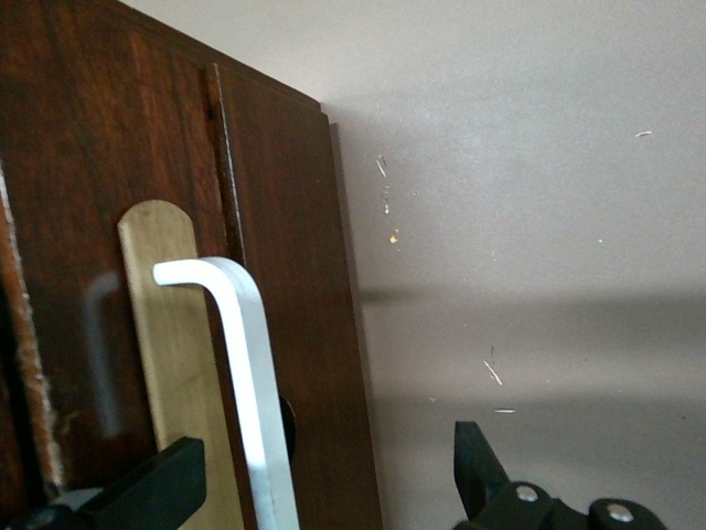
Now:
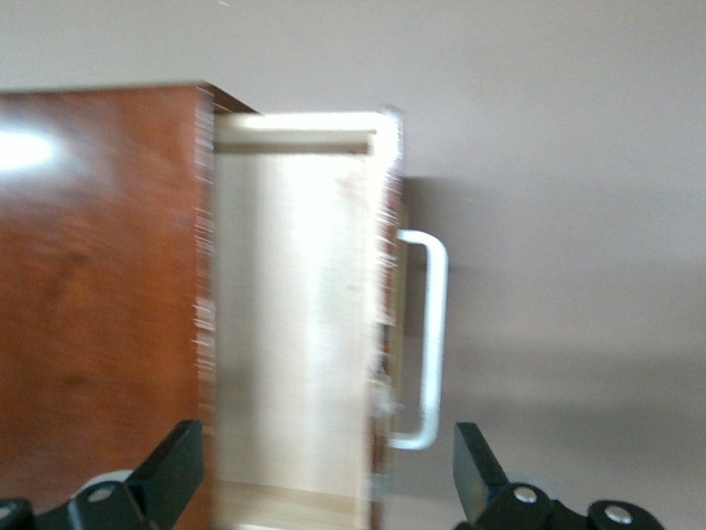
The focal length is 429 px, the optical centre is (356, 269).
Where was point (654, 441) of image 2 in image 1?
out of view
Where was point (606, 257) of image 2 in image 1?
out of view
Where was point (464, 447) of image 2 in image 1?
on the gripper
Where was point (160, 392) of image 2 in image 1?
out of view
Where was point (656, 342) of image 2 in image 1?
out of view
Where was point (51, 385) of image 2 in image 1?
out of view
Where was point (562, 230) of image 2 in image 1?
out of view
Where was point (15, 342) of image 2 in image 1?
out of view
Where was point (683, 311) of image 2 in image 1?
out of view
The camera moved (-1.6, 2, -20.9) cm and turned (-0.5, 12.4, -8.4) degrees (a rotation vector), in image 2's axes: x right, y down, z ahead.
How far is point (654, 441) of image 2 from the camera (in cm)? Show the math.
In image 1: out of view, so can't triangulate
Depth ~ 42.4 cm
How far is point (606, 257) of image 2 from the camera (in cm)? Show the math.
In image 1: out of view, so can't triangulate
Depth ~ 42.1 cm
